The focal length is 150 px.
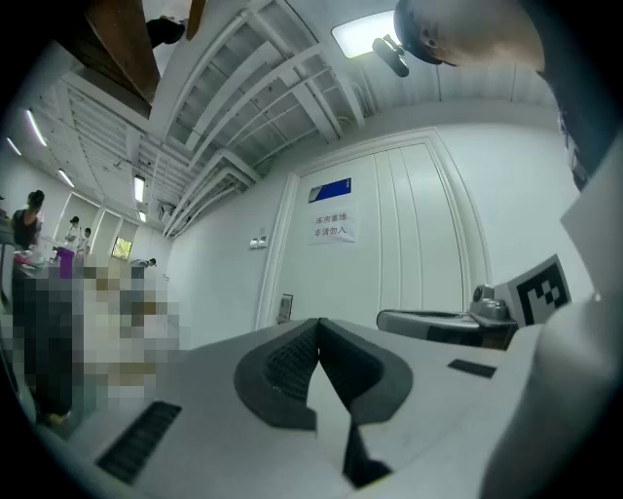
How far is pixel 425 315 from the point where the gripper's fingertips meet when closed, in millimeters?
97

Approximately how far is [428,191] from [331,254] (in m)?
0.556

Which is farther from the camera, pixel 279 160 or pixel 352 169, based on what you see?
pixel 279 160

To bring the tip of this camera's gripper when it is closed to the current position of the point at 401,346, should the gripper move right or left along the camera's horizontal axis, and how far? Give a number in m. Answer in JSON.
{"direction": "right", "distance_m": 0.033}

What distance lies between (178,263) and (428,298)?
4.251 m

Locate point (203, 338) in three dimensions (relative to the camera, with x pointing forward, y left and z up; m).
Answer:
(1.144, 1.109, -0.914)

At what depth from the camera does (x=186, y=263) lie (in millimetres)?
2223

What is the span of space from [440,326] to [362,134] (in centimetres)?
122.7

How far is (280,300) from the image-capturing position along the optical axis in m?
0.788

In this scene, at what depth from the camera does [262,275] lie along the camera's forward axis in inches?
36.82

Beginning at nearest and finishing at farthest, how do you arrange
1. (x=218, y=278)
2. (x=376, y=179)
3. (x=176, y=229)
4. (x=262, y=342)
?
1. (x=262, y=342)
2. (x=376, y=179)
3. (x=218, y=278)
4. (x=176, y=229)

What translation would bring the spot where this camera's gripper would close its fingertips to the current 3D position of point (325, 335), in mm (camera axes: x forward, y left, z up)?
(-20, 0, -5)

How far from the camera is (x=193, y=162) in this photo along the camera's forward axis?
4.000ft

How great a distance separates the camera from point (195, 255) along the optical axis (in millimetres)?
1969

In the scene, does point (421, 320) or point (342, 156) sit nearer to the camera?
point (421, 320)

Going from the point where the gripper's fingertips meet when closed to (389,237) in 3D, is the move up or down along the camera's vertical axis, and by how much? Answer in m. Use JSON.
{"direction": "up", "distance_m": 0.102}

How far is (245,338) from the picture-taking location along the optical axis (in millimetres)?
69

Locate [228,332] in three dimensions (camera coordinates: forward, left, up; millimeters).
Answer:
(950, 658, -652)

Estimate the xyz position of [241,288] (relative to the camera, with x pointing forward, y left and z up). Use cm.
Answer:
(101.4, 53.5, -30.3)

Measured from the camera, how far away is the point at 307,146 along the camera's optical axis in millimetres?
1218

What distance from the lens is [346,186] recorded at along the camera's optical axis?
806mm

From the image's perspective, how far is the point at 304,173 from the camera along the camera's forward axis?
3.512ft

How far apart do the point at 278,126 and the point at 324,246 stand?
4.199ft

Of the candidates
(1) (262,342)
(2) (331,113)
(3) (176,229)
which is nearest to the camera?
(1) (262,342)

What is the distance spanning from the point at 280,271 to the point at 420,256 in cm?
72.2

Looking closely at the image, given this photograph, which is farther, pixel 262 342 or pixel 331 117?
pixel 331 117

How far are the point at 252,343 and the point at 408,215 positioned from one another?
0.705 m
